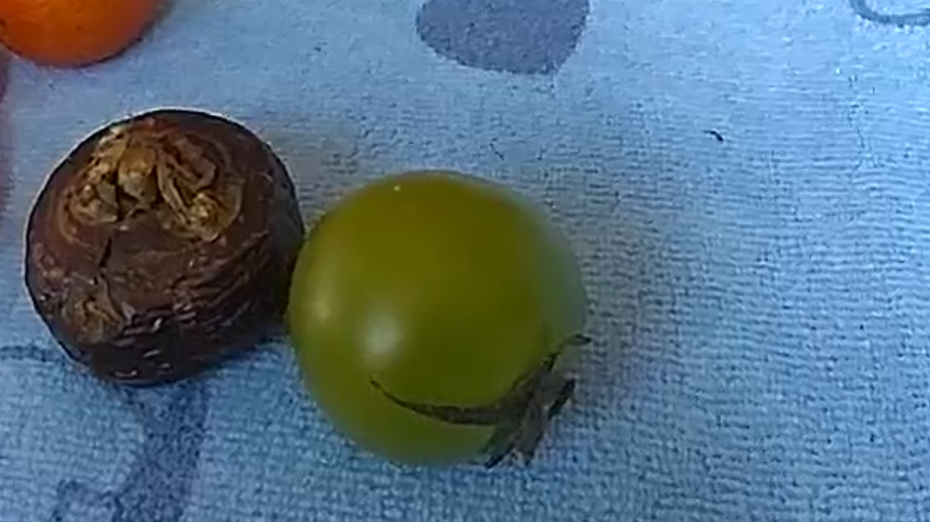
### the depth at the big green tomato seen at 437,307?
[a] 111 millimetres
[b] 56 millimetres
a

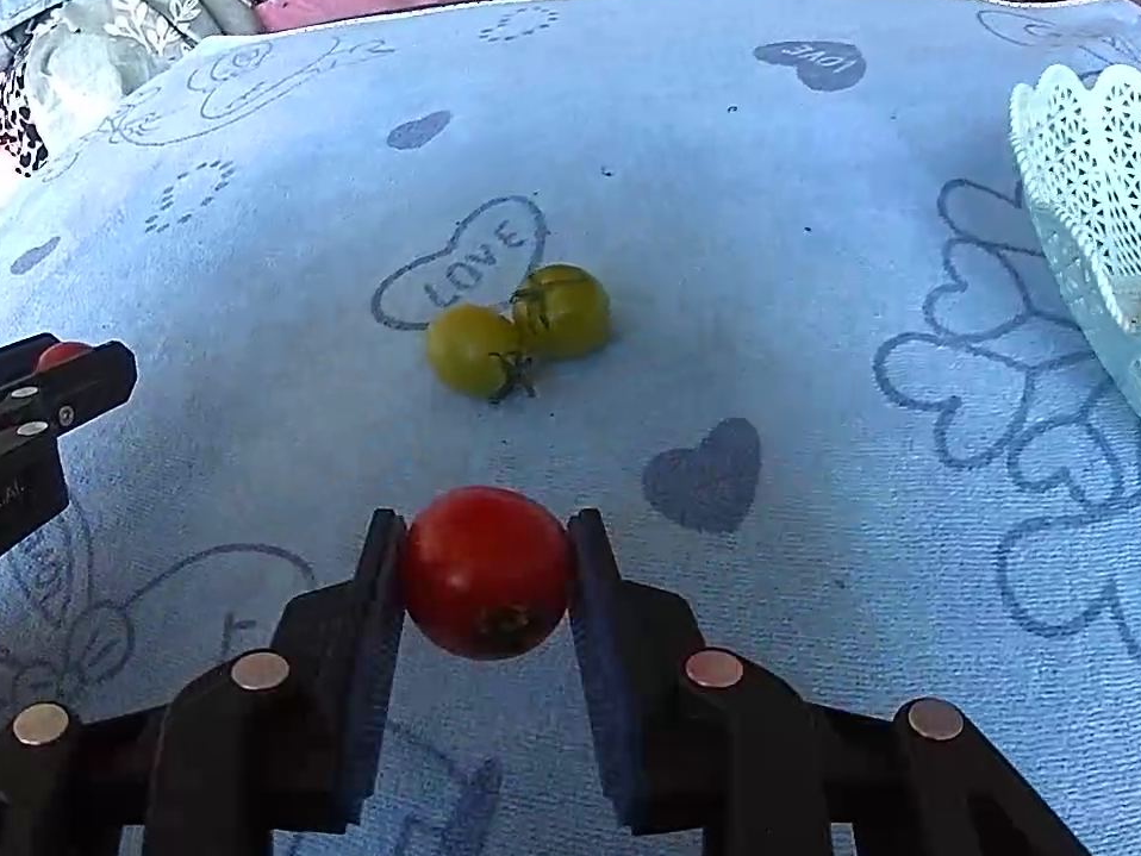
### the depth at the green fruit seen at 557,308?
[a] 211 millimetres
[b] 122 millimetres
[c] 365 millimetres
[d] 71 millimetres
a

